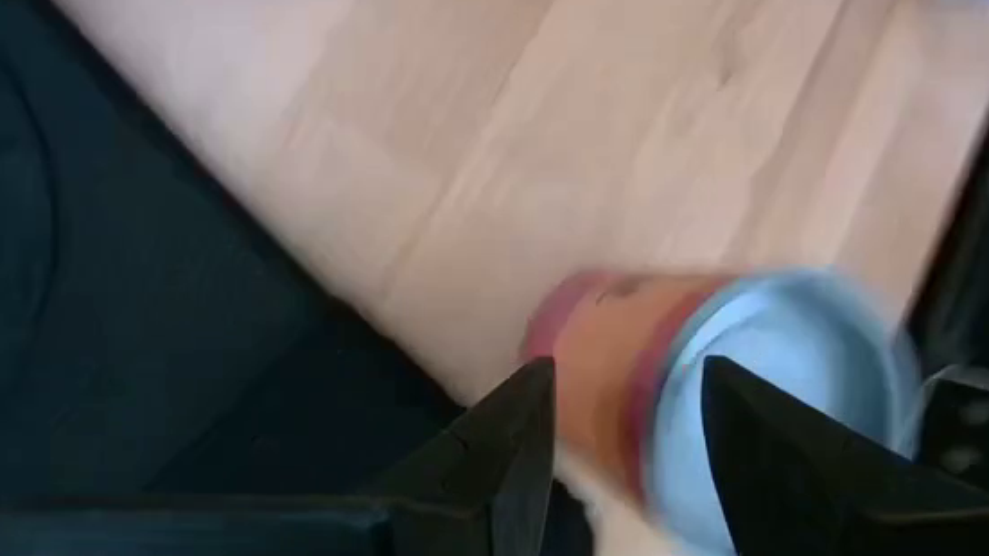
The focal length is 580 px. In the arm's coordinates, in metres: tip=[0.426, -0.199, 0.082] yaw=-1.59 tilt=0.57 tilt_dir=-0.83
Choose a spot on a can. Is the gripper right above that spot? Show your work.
Can: at (603, 364)
Spot straight below the gripper: (498, 346)
Gap right in the picture ≈ 0.007 m
Gap up in the picture ≈ 0.000 m
Picture right, in the arm's axes = (cos(yaw), sin(yaw)) = (cos(-1.59), sin(-1.59)) = (-0.019, -1.000)
Picture up, in the arm's axes = (-sin(yaw), cos(yaw)) = (1.000, -0.019)
Move = gap right × picture right + gap up × picture up = 0.007 × (-0.019, -1.000) + 0.000 × (1.000, -0.019) = (0.000, -0.007) m
New position = tip + move = (0.426, -0.199) + (0.000, -0.007) = (0.426, -0.206) m
Distance to move = √(0.000² + (-0.007)²) = 0.007 m
Lined up (within 0.02 m)? 0.007 < 0.02, so yes
